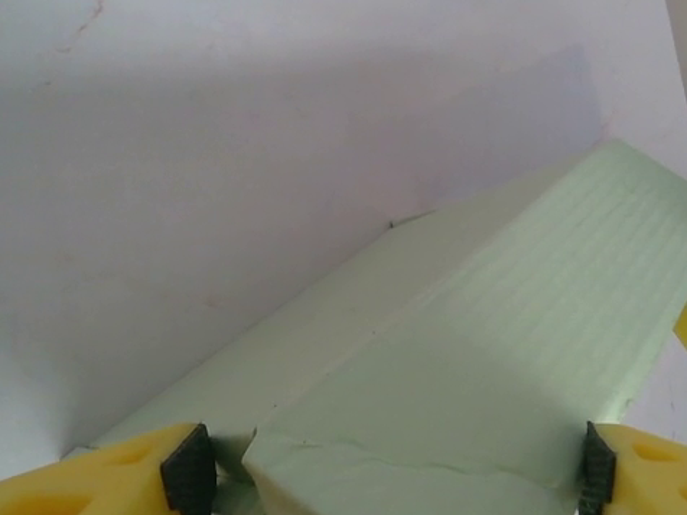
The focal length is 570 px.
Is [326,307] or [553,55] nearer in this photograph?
[326,307]

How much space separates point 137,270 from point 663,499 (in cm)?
14.8

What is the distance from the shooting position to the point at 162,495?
0.256 feet

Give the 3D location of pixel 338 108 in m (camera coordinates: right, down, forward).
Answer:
(-0.002, -0.061, 0.233)

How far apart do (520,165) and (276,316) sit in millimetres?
191

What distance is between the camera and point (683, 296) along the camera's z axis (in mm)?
126

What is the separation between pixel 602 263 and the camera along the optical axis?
0.421ft

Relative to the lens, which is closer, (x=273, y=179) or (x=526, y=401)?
(x=526, y=401)

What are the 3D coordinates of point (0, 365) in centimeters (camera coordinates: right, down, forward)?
(-8.6, 2.7, 14.8)

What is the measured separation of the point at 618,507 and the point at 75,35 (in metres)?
0.18

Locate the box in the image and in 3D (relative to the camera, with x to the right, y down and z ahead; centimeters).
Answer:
(468,377), at (2.2, 2.1, 10.0)

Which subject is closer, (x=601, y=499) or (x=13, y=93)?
(x=601, y=499)

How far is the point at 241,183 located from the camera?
0.20 metres

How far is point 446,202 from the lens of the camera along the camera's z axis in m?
0.27

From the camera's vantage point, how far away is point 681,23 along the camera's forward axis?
58.5 cm

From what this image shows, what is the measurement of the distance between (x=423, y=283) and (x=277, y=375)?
0.117 ft

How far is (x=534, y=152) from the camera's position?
1.081 ft

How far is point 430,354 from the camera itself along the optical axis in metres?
0.10
